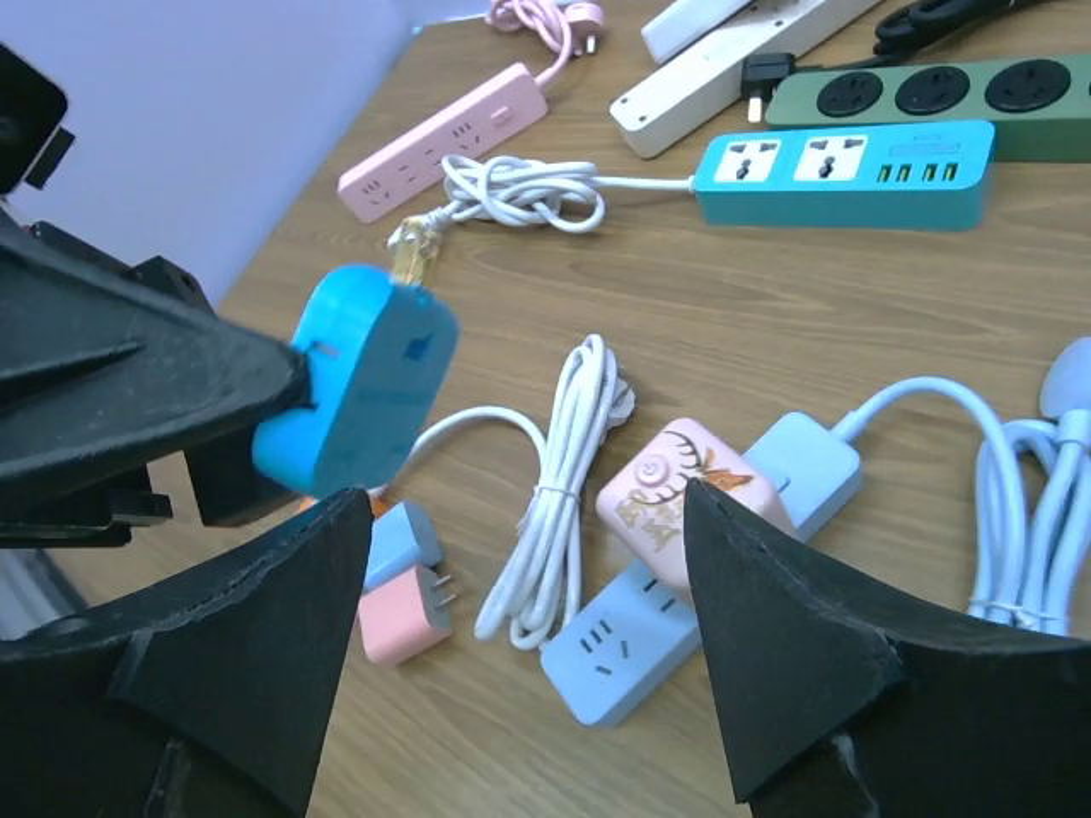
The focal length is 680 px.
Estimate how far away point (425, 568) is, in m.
0.394
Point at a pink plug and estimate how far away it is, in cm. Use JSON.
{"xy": [592, 26], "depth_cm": 59.2}
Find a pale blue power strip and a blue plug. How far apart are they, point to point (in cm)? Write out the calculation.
Pale blue power strip: at (895, 178), depth ≈ 35.7 cm
Blue plug: at (377, 339), depth ≈ 15.3 cm
Difference in the image plane ≈ 25.0 cm
Depth difference = 35.7 − 15.3 = 20.4 cm
Distance = √(difference in the image plane² + depth difference²) = √(25.0² + 20.4²) = 32.3 cm
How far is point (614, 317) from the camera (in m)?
0.441
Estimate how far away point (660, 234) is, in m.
0.459
